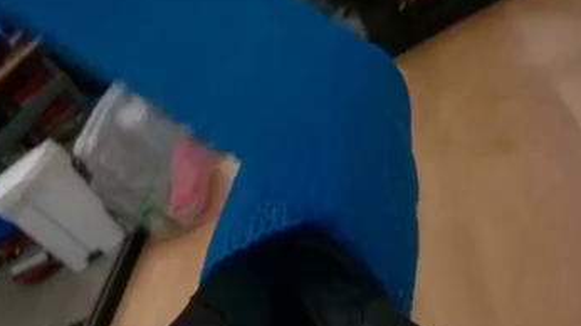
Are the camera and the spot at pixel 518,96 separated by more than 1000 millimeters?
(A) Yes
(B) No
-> B
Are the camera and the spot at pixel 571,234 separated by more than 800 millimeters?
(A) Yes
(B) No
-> B
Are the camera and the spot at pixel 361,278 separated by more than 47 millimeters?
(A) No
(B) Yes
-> B
